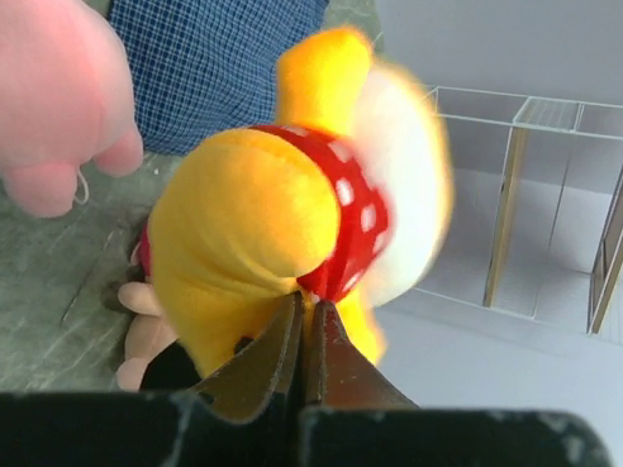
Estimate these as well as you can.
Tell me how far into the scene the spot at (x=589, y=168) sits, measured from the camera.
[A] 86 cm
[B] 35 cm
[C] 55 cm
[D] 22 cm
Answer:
A
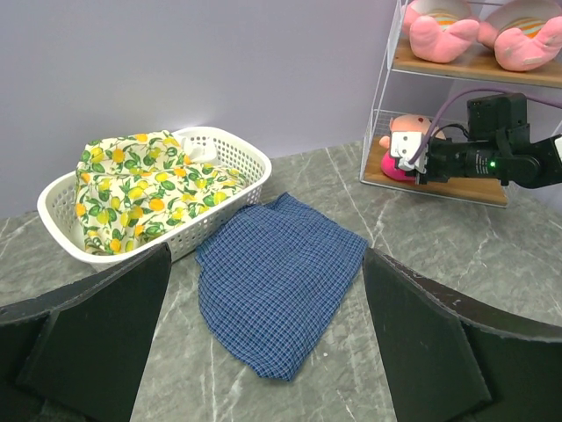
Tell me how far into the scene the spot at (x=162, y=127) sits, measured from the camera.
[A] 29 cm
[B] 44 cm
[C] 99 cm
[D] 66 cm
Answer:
D
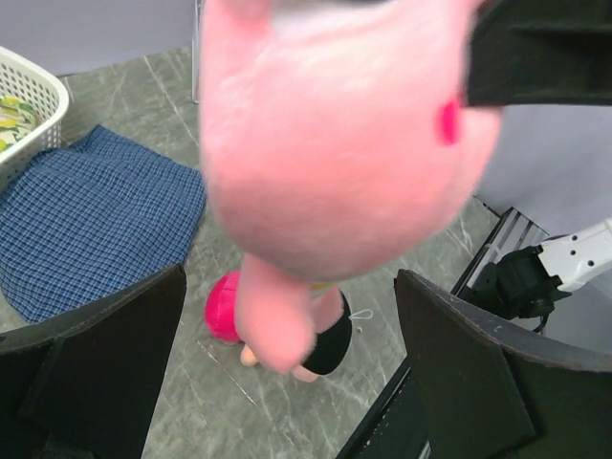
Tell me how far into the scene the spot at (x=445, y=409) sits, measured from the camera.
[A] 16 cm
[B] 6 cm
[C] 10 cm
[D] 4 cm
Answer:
C
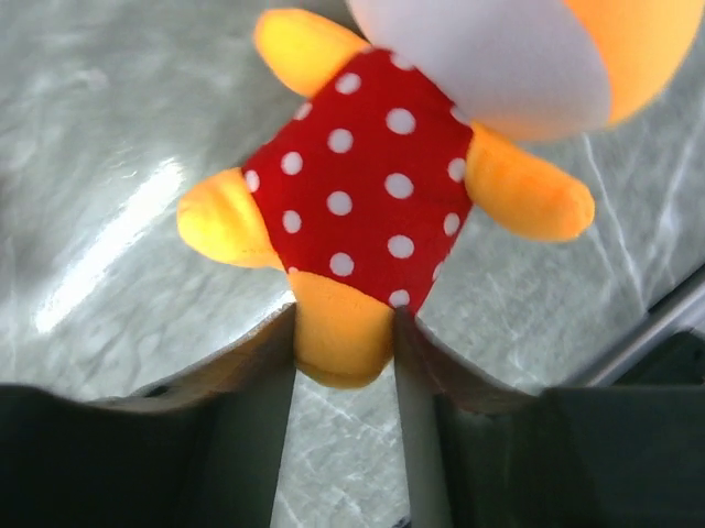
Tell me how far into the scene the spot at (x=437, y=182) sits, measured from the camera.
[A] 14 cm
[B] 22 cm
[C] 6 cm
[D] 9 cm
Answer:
A
